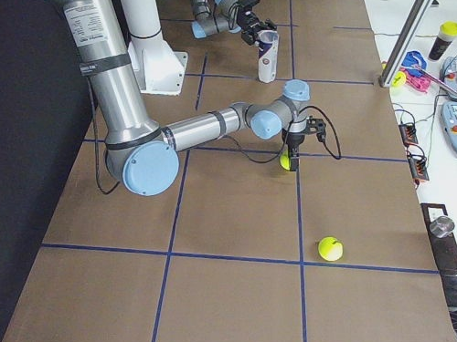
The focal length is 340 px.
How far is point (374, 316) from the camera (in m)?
0.924
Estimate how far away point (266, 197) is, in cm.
113.9
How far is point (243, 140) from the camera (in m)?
1.271
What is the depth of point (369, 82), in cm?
146.0
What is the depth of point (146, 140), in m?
0.664
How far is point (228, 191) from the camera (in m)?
1.151
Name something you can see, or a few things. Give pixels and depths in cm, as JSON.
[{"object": "white tennis ball can", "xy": [268, 38], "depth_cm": 133.2}, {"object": "silver metal knob", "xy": [441, 227], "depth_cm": 108.0}, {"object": "pink and blue toy pile", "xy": [417, 75], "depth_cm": 160.9}, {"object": "yellow ball among toys", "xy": [399, 79], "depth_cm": 154.4}, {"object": "orange black connector board", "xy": [417, 160], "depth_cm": 130.2}, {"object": "dark bottle yellow lid", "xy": [448, 29], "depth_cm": 156.1}]
